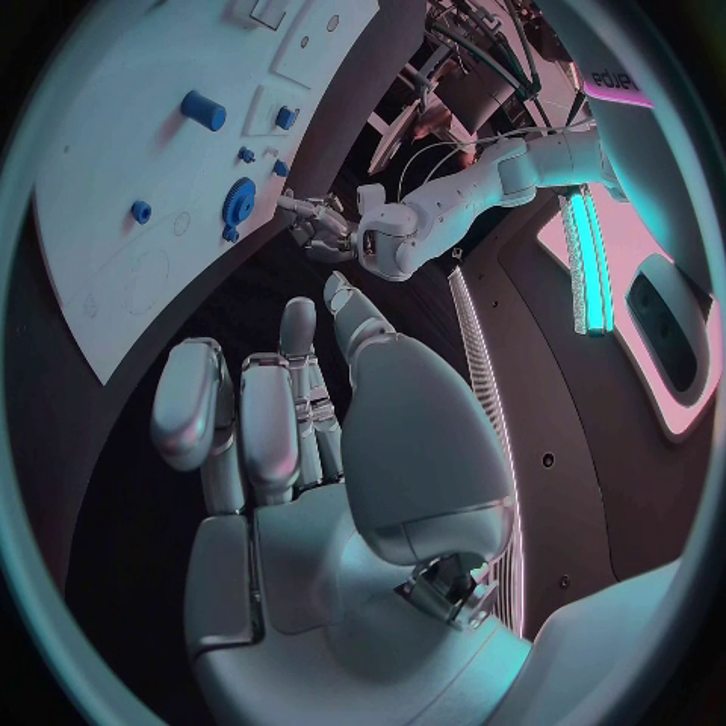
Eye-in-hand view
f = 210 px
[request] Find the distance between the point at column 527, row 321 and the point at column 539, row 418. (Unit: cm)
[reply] 73 centimetres
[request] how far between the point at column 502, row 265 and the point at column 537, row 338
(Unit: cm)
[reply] 101 centimetres
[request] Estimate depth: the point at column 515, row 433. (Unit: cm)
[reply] 116 centimetres
